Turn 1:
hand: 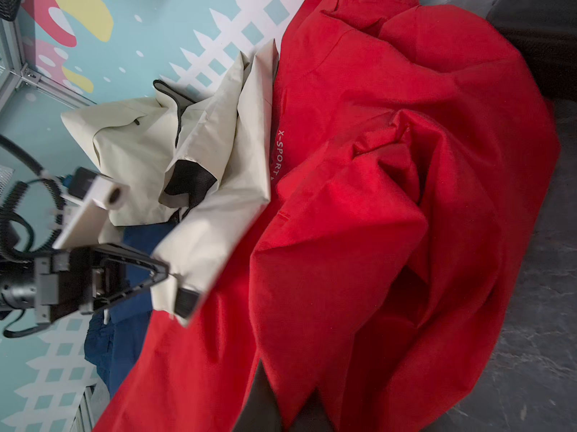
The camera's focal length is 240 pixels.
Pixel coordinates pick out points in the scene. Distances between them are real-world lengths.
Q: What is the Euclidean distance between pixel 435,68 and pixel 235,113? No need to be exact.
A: Around 24 centimeters.
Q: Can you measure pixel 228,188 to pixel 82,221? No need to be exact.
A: Around 15 centimeters.
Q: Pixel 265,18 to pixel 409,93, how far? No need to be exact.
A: Around 33 centimeters.
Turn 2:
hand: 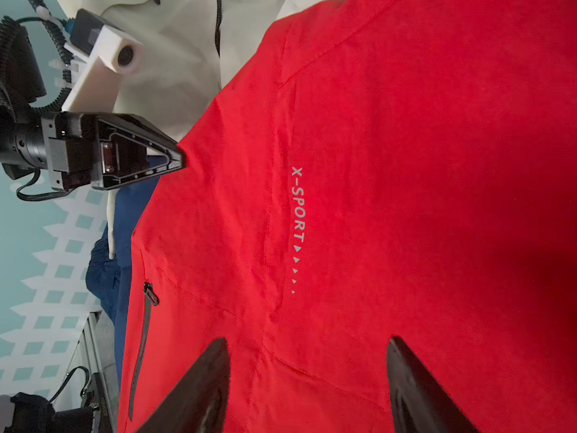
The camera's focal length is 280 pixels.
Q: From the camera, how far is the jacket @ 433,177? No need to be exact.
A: Around 14 centimeters.
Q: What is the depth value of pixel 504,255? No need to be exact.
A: Around 12 centimeters.
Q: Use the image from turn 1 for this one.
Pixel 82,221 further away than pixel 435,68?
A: Yep.
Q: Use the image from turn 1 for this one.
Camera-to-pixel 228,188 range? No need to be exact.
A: Around 30 centimeters.
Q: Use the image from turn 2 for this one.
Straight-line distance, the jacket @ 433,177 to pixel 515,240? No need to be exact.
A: Around 4 centimeters.
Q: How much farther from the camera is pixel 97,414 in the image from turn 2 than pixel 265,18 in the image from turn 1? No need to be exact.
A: 16 centimeters.
